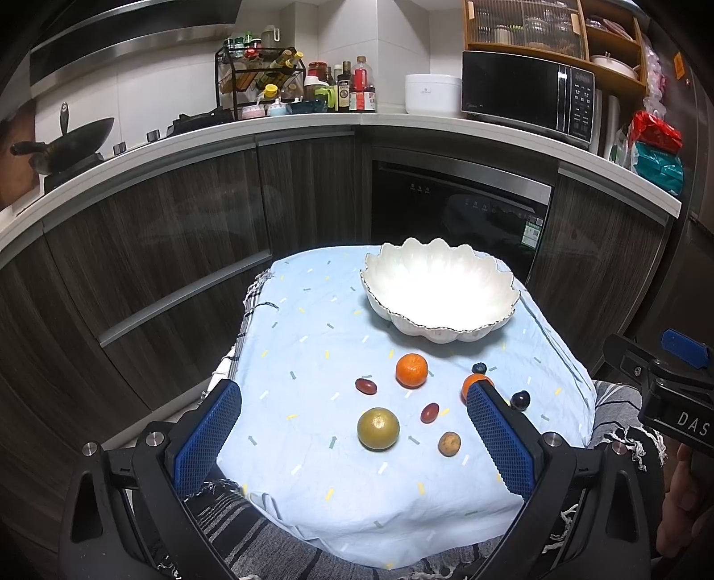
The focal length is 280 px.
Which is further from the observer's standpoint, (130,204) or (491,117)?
(491,117)

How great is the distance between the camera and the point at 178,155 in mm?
465

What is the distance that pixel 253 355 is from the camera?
15.49 inches

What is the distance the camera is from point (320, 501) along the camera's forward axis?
0.230 metres

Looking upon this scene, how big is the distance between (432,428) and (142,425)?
91.7cm

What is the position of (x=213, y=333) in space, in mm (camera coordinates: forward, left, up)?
(758, 429, -93)

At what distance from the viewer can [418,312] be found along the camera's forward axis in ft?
1.538

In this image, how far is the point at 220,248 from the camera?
0.668 metres

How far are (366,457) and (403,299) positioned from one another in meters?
0.301

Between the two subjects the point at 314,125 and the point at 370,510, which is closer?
the point at 370,510

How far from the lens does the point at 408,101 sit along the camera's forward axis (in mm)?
844

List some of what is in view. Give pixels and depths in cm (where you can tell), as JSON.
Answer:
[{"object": "yellow-green round fruit", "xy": [377, 428], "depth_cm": 26.7}, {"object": "white scalloped bowl", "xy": [439, 291], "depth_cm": 52.2}, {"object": "light blue cloth", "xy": [312, 322], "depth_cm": 45.8}, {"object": "wok", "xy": [68, 143]}]

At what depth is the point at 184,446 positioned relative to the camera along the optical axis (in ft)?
0.203

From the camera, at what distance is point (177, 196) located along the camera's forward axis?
0.516 metres

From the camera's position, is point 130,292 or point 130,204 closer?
point 130,204

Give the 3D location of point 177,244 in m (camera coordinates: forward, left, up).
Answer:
(0.571, 0.438, 0.147)

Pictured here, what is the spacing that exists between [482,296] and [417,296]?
0.129 meters

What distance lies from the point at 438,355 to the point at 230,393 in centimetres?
35.2
